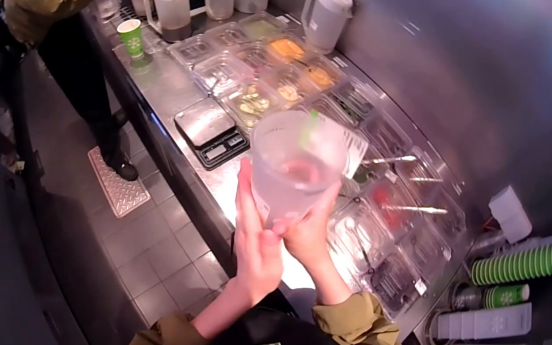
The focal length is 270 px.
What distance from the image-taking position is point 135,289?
1.22m

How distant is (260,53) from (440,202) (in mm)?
850

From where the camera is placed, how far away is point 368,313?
35.9cm

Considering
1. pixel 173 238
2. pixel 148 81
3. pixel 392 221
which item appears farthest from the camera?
pixel 173 238

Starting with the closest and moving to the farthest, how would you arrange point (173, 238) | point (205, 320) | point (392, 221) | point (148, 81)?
point (205, 320) < point (392, 221) < point (148, 81) < point (173, 238)

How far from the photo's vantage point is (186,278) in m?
1.29

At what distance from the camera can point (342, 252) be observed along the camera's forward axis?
0.70 meters

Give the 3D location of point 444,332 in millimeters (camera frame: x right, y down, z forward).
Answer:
(536, 446, 594)

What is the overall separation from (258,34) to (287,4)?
0.28 meters

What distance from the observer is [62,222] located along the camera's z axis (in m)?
1.23

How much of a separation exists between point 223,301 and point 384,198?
25.23 inches

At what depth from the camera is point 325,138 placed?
276mm

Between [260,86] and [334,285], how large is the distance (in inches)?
28.38

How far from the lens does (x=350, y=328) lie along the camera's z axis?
13.41 inches

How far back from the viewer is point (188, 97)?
86.3 cm

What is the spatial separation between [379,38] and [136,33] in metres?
0.96

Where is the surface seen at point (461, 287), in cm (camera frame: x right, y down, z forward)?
(66.7, 36.3, 72.0)

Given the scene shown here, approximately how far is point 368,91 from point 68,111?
2.02m

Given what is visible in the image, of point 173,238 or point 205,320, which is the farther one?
point 173,238

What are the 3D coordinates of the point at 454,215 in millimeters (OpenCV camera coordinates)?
(649, 129, 812)

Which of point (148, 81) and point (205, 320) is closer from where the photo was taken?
point (205, 320)

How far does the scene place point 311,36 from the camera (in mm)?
1005

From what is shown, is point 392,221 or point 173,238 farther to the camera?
point 173,238
